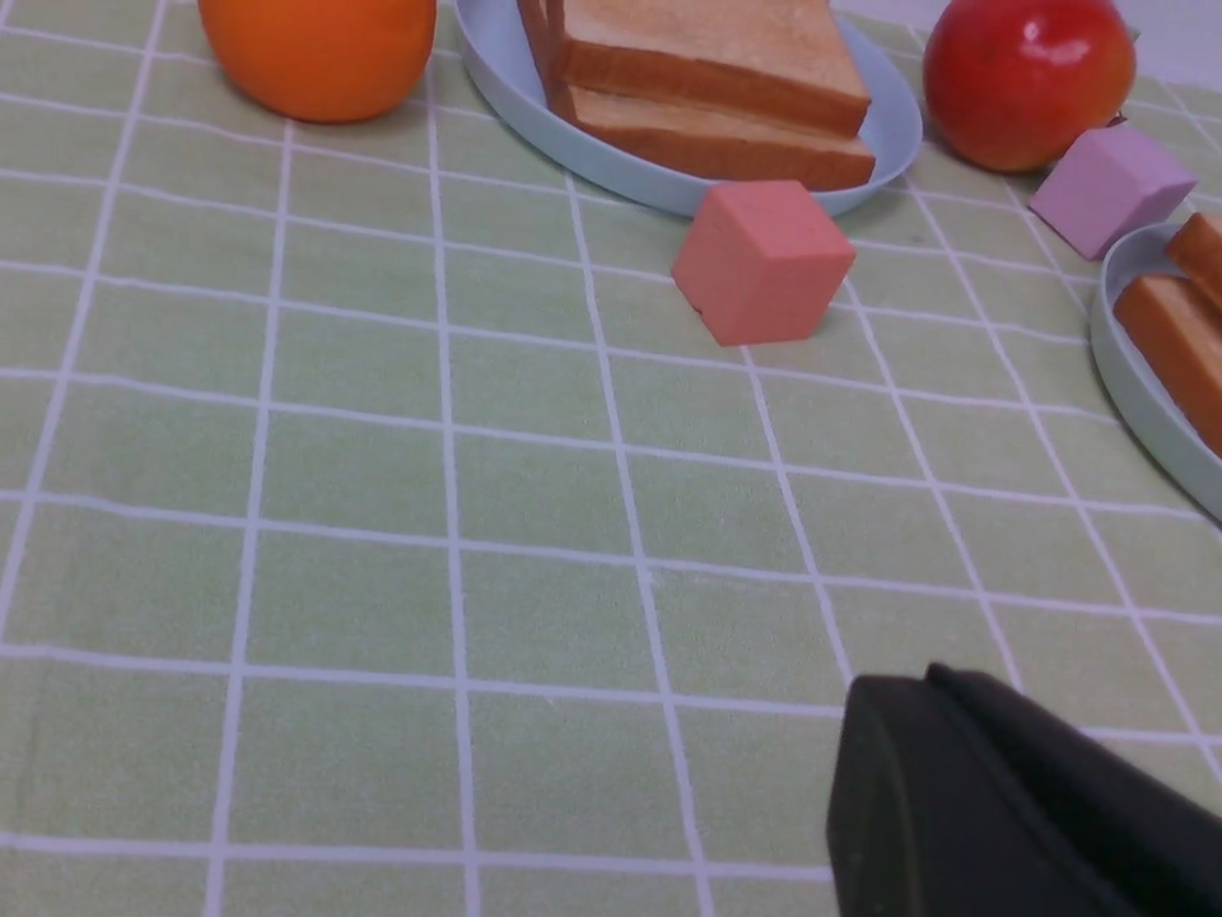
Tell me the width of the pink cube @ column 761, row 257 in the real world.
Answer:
Approximately 4.8 cm
